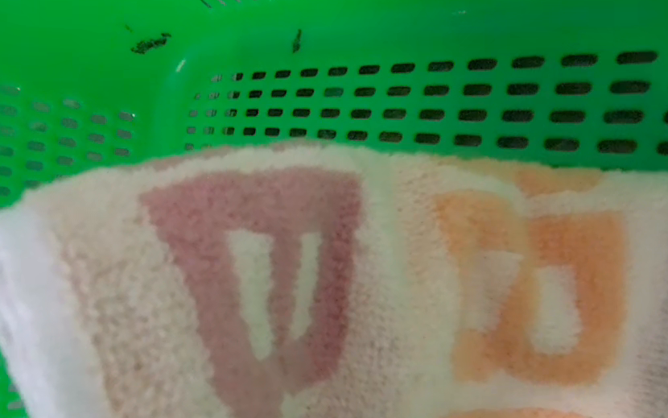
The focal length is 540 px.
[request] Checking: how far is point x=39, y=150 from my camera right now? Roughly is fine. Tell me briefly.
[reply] 8 inches, roughly.
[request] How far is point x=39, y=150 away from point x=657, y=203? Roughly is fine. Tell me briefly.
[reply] Around 8 inches.
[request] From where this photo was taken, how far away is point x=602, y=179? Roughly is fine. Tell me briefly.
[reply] It's about 5 inches away.
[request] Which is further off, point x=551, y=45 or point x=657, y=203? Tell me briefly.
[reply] Point x=551, y=45 is more distant.
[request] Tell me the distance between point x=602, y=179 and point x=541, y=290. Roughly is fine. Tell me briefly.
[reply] Estimated: 1 inch.
